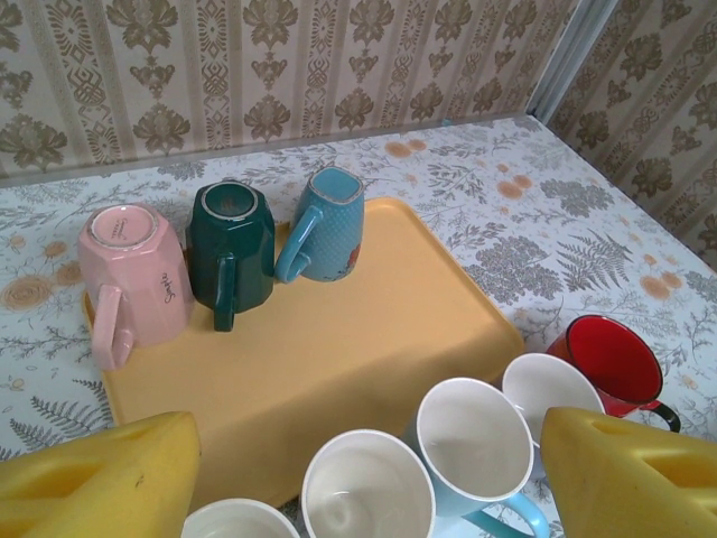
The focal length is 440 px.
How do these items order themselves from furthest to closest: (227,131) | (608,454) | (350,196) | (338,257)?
(227,131) → (338,257) → (350,196) → (608,454)

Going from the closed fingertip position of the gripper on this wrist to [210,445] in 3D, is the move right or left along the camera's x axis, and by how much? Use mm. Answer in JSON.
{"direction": "left", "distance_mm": 124}

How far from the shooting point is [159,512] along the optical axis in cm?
7.8

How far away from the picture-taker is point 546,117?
34.37 inches

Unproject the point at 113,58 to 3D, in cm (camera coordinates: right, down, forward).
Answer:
(-27.3, -23.1, 47.4)

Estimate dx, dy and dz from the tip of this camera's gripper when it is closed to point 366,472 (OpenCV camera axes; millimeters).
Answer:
(1, 109, 214)

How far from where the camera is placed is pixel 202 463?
33.8cm

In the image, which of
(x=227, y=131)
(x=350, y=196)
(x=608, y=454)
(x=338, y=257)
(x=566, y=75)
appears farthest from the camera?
(x=566, y=75)

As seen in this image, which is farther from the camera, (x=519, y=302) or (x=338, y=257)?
(x=519, y=302)

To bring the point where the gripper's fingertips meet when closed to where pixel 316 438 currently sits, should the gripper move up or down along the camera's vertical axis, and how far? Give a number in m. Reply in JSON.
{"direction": "down", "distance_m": 0.109}

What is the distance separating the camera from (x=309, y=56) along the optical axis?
58.2 centimetres

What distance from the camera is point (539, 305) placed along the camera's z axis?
523 millimetres

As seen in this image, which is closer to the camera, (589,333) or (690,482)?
(690,482)

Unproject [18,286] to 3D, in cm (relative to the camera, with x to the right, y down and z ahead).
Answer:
(-32.3, 1.6, 40.6)

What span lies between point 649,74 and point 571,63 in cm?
13.8

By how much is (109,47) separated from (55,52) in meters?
0.050

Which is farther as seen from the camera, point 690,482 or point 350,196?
point 350,196

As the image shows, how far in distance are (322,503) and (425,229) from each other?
0.337 meters

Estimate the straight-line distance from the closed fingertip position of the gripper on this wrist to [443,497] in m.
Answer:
0.225

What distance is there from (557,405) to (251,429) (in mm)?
265

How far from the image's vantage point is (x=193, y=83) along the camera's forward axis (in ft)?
1.755

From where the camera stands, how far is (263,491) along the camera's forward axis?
0.335 metres

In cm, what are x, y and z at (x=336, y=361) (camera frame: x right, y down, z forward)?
(-2.5, 8.8, 41.9)

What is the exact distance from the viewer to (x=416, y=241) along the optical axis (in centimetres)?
54.7

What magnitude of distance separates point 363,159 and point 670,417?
18.68 inches

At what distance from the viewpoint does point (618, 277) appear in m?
0.585

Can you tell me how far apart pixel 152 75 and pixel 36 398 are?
0.368 meters
